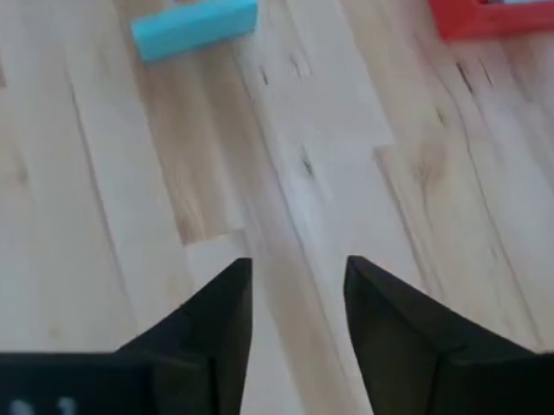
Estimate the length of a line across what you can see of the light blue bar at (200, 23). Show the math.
True span: about 8.8 cm
Opposite edges: (136, 42), (258, 7)
Apparent span = sqrt((258 - 136)^2 + (42 - 7)^2) = 127 px
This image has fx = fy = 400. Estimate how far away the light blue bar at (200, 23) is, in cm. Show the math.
Depth = focal length * true span / apparent span = 400 * 8.8 / 127 = 27.7 cm
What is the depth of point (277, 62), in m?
0.299
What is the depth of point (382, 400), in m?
0.081
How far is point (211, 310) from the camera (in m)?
0.073
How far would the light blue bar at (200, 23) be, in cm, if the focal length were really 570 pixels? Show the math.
Depth = focal length * true span / apparent span = 570 * 8.8 / 127 = 39.5 cm
